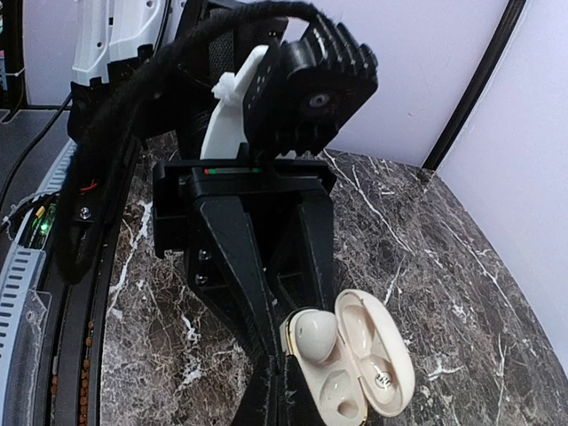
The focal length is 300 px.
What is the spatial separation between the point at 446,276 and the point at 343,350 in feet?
1.361

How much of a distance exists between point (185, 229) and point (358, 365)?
0.105m

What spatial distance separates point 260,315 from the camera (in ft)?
0.371

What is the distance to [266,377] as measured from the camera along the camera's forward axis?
76mm

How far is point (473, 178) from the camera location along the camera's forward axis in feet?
2.127

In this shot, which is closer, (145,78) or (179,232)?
(145,78)

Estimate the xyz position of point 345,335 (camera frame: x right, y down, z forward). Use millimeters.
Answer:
(27, 47, 109)

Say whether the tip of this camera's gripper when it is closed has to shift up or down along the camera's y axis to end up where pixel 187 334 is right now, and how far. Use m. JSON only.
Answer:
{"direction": "down", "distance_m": 0.062}

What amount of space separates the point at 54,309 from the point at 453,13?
851 millimetres

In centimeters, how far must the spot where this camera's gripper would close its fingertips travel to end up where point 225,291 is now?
6.3

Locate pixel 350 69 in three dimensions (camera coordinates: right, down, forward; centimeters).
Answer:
(2.3, -4.4, 8.4)

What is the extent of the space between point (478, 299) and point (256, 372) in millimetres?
489

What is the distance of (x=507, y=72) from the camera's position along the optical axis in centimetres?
53.0

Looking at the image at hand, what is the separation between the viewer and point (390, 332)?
97 mm

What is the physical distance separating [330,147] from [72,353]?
0.644 m

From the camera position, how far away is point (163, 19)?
0.619 ft

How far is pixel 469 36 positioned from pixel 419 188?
40.0cm

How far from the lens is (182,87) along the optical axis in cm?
19.8

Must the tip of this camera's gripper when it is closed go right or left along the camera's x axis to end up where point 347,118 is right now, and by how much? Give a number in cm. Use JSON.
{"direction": "right", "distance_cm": 2.6}

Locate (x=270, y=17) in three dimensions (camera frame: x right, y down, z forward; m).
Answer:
(-0.002, -0.059, 0.079)

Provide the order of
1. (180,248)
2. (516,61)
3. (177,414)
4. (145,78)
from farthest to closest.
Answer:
(516,61), (177,414), (180,248), (145,78)

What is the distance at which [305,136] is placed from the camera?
0.378 feet

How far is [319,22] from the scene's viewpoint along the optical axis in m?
0.084

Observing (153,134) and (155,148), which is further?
(155,148)

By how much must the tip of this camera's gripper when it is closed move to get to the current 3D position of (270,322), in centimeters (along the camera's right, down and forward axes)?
(-0.2, -1.0, 1.9)

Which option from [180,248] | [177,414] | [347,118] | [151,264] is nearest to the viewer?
[347,118]

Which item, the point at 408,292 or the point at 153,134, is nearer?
the point at 153,134
